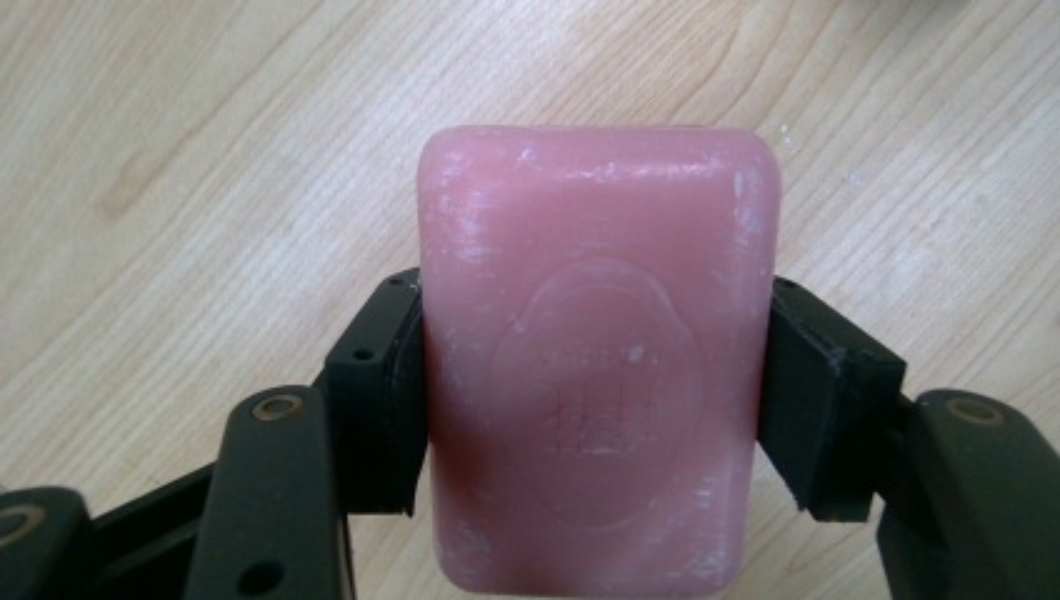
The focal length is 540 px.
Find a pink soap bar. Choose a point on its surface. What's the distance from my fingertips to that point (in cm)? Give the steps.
Where the fingertips would meet: pixel (576, 336), depth ≈ 11.4 cm
Pink soap bar: pixel (598, 231), depth ≈ 7.2 cm
Ahead = object depth - fingertip depth = 7.2 - 11.4 = -4.2 cm
Right of the fingertips ≈ -0.1 cm
Down from the fingertips ≈ -1.7 cm
Straight-line distance = √(ahead² + right² + down²) = √((-4.2)² + (-0.1)² + (-1.7)²) = 4.5 cm
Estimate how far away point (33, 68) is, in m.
0.138
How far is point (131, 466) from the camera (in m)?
0.160
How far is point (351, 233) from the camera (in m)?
0.148
